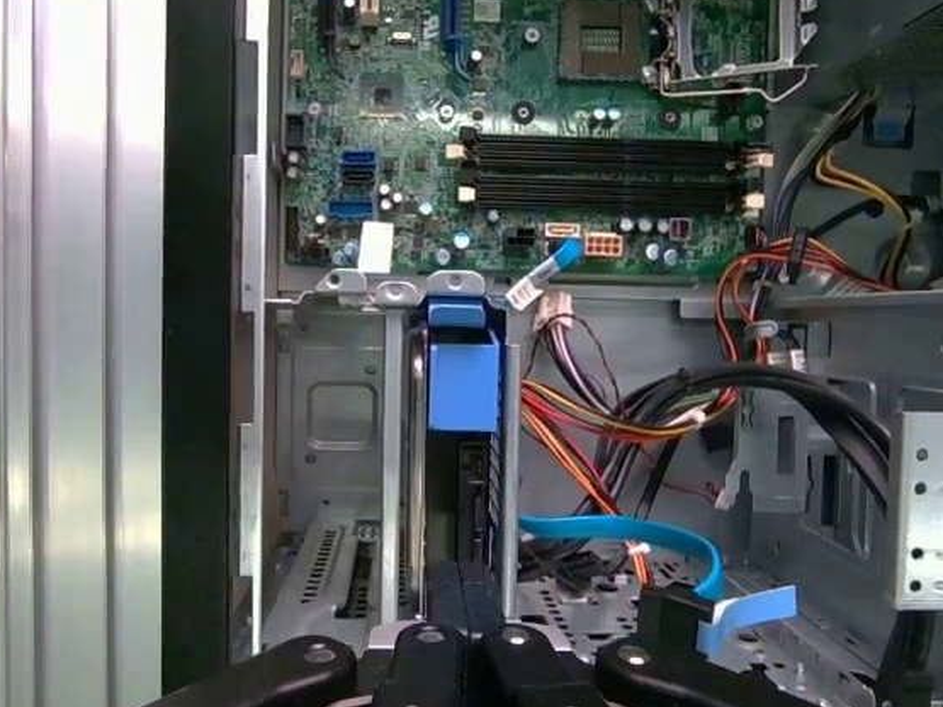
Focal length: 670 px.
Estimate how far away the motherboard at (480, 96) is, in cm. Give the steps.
Actual size: about 24.3 cm
Endpoints: (287, 92), (767, 103)
Size in the image = sqrt((767 - 287)^2 + (103 - 92)^2) = 480 px
Distance from the camera = focal length * actual size / size in the image = 670 * 24.3 / 480 = 33.9 cm
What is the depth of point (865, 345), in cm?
26.6
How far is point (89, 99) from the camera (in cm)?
35.3
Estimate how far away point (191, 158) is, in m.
0.183
